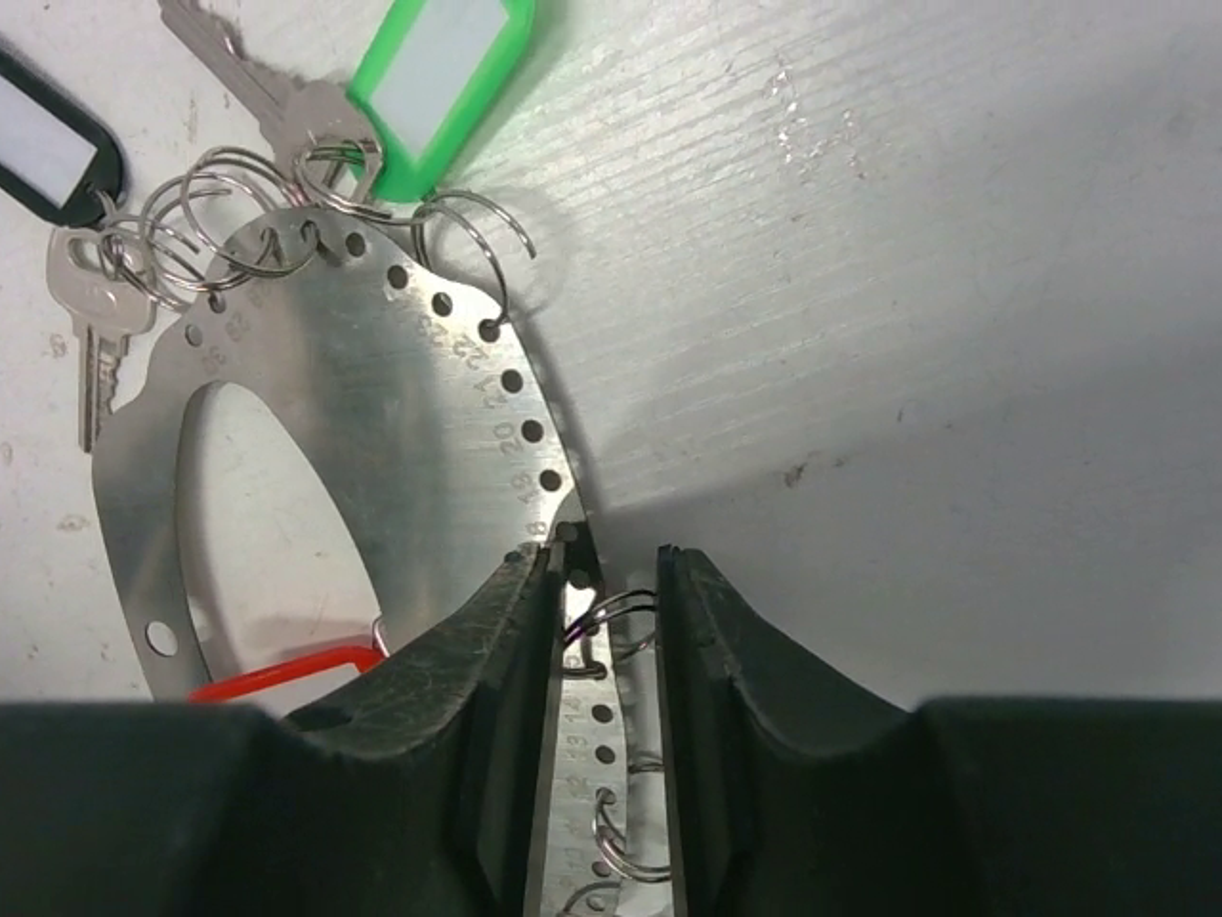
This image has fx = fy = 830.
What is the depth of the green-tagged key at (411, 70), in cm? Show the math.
Actual size ≈ 2.2 cm
Endpoints: (370, 45), (482, 114)
Size in the image = √((482 − 370)² + (114 − 45)²) = 132 px
Depth = focal length × actual size / size in the image = 830 × 2.2 / 132 = 13.8 cm
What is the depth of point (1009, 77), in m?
0.113
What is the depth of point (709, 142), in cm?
12.7
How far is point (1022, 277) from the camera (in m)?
0.121
